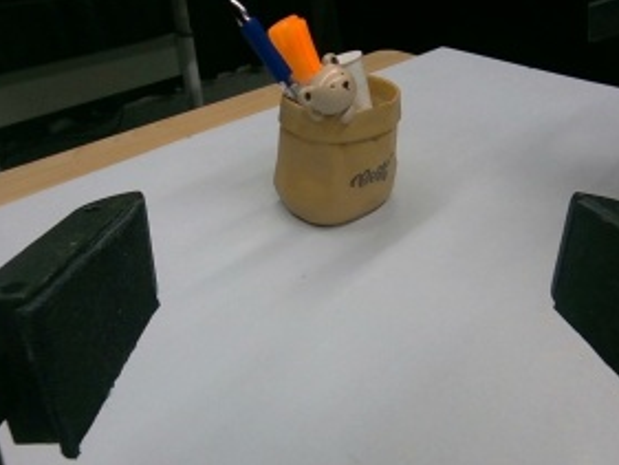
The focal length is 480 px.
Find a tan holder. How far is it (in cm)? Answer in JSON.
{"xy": [338, 155], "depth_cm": 28.9}
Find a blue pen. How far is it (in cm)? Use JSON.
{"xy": [269, 47], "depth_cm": 28.2}
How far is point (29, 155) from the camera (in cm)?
180.7
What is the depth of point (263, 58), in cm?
28.5
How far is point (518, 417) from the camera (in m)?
0.205
